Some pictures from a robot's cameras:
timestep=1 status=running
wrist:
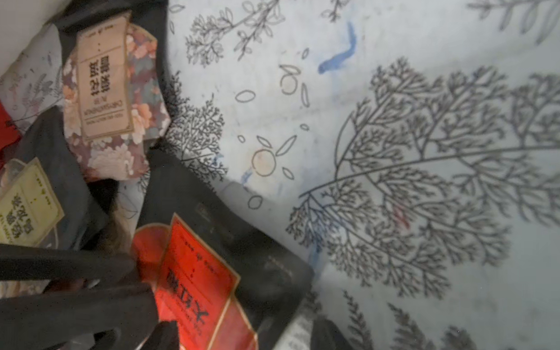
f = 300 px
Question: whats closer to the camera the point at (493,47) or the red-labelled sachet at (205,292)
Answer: The point at (493,47).

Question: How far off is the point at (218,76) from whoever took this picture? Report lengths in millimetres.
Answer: 108 millimeters.

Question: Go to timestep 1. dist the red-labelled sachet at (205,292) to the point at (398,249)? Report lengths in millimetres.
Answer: 69 millimeters.

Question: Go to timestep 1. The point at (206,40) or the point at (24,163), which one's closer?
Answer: The point at (206,40).

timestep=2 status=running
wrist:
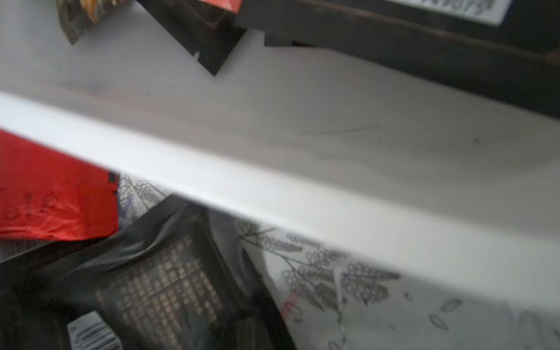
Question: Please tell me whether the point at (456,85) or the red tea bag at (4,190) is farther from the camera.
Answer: The red tea bag at (4,190).

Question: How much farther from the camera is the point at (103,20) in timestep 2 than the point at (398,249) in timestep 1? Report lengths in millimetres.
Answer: 28 millimeters.

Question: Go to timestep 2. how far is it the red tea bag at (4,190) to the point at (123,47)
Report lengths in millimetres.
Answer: 68 millimeters.

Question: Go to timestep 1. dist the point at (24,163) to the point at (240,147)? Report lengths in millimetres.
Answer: 133 millimeters.

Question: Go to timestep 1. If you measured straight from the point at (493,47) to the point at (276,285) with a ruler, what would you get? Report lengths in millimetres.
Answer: 85 millimeters.

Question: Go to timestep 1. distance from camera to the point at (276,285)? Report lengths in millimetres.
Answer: 104 millimeters.

